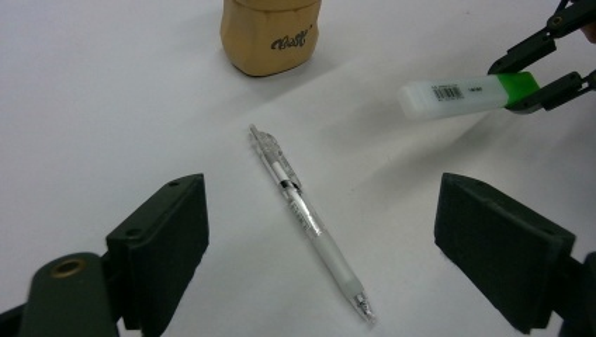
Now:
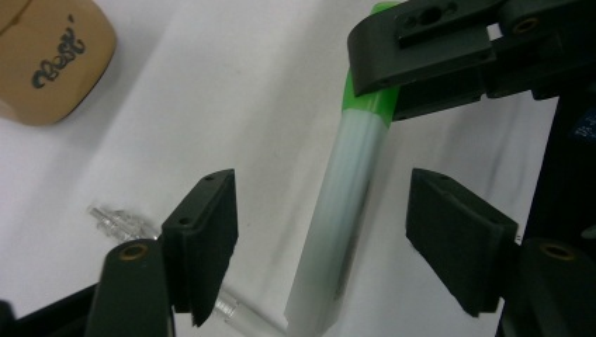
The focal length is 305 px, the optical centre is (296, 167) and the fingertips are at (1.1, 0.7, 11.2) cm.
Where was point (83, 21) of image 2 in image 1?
[311, 32]
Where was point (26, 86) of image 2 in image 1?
[268, 43]
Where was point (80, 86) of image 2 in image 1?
[284, 64]
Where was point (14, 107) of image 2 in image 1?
[251, 51]
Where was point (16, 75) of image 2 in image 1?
[271, 33]
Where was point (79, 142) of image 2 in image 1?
[260, 93]
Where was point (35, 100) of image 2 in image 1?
[264, 54]
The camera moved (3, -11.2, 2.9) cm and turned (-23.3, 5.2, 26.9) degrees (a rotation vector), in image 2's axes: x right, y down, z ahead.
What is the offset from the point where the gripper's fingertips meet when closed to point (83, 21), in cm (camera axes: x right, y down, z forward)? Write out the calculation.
Match in image 1: (311, 32)
Lens distortion: small
Without the rotation = (311, 32) rotated by (23.3, -5.2, -26.9) degrees = (164, -140)
Disparity in y = -140 − 21 = -161 px
Pixels from centre = -140 − 167 = -307 px
Depth = (focal length × move down − pixels from centre × move ahead) / disparity = (305 × (-11.2) − (-307) × 2.9) / (-161) = (-3416 − (-890.3)) / (-161) = -2525.7 / (-161) = 15.7 cm
Right of the camera ≈ -11.1 cm
Down from the camera ≈ -7.6 cm
From the fingertips = (right, down, depth) − fingertips = (-11.1, -7.6, 15.7) − (1.1, 0.7, 11.2) = (-12.2, -8.3, 4.5) cm
Between the fingers? no
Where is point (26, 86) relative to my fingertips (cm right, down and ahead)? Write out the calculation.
Match in image 1: (268, 43)
Lens distortion: small
Without the rotation = (268, 43) rotated by (23.3, -5.2, -26.9) degrees = (122, -95)
Disparity in y = -95 − 86 = -181 px
Pixels from centre = -95 − 167 = -262 px
Depth = (focal length × move down − pixels from centre × move ahead) / disparity = (305 × (-11.2) − (-262) × 2.9) / (-181) = (-3416 − (-759.8)) / (-181) = -2656.2 / (-181) = 14.7 cm
Right of the camera ≈ -13.2 cm
Down from the camera ≈ -4.0 cm
From the fingertips = (right, down, depth) − fingertips = (-13.2, -4.0, 14.7) − (1.1, 0.7, 11.2) = (-14.3, -4.7, 3.5) cm
Between the fingers? no
